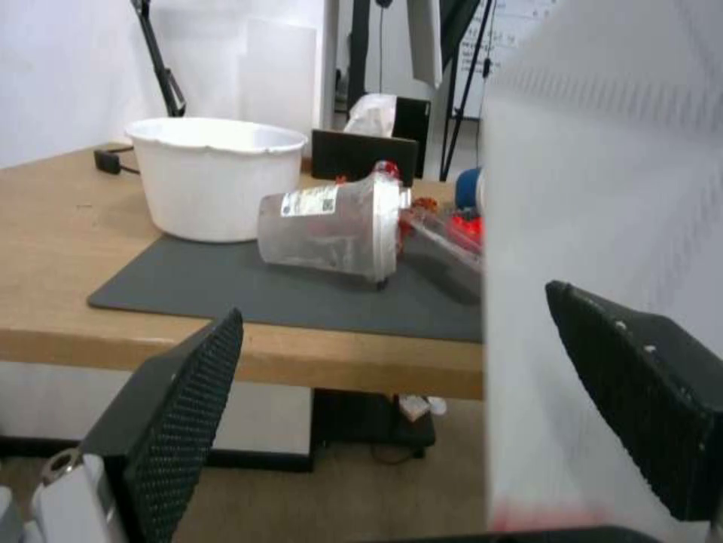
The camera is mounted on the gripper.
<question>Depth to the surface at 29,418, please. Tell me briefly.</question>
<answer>105.1 centimeters, roughly.</answer>
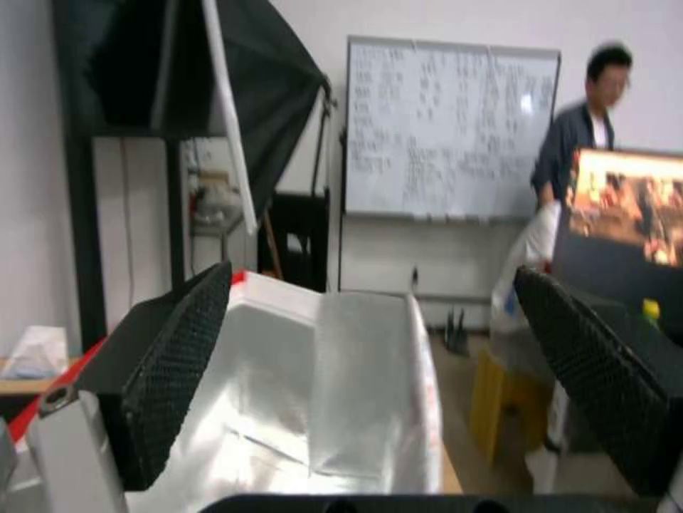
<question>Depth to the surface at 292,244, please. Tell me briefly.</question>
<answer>271.2 centimeters, roughly.</answer>
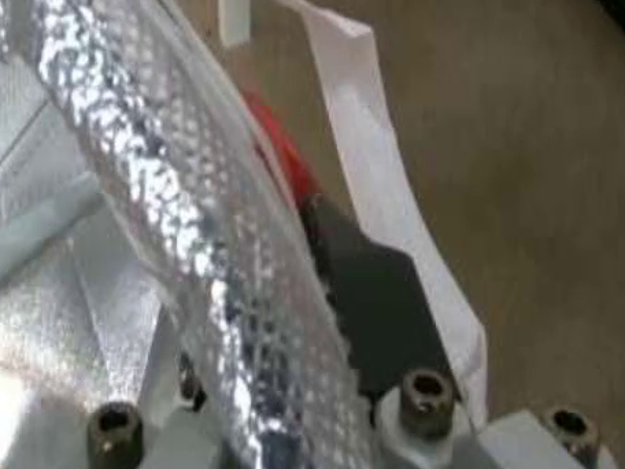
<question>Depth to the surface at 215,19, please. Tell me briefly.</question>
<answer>114.7 centimeters, roughly.</answer>
